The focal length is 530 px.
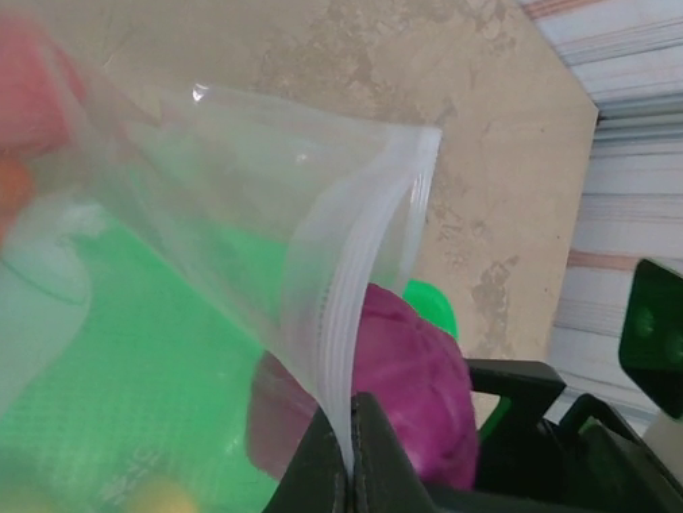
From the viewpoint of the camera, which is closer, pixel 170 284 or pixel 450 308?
pixel 170 284

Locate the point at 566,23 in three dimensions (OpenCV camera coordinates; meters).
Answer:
(0.322, -0.333, 0.736)

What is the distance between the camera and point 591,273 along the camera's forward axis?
0.87 m

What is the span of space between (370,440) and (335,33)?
465 millimetres

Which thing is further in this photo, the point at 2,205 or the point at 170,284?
the point at 170,284

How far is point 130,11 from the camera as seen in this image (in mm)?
356

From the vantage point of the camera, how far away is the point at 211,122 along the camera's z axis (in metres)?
0.39

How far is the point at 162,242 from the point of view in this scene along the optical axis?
356mm

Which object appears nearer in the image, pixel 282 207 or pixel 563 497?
pixel 563 497

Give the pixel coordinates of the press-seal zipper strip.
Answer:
[373,240]

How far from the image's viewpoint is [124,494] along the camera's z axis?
35.1cm

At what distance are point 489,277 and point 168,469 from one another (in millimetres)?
466

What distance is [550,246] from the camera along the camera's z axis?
0.80m

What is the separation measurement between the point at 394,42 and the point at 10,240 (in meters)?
0.40

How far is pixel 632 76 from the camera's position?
2.655 ft

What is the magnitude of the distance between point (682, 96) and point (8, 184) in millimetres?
921

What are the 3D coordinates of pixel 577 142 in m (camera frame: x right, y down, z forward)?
(0.377, -0.183, 0.833)

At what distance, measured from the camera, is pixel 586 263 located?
886 millimetres
